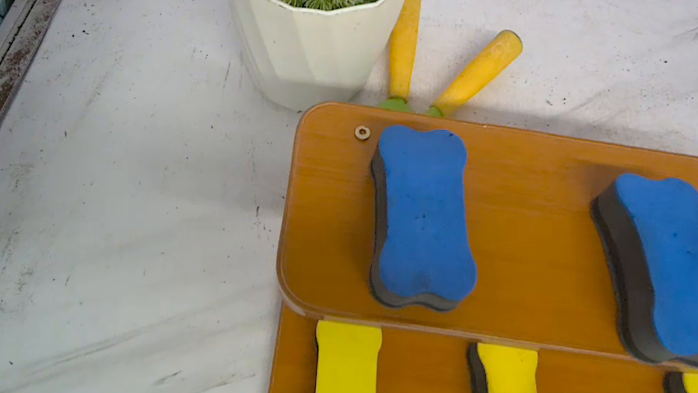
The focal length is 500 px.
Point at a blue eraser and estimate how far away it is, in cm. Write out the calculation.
Location: (421, 271)
Edge pixels: (423, 304), (424, 131)
Size in the image = √((424 − 423)² + (304 − 131)²) = 173 px
True size ≈ 6.8 cm
Distance from the camera = focal length × true size ÷ size in the image = 500 × 6.8 ÷ 173 = 19.7 cm
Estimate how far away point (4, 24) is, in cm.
45.9
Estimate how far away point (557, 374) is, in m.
0.325
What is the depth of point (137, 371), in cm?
31.1
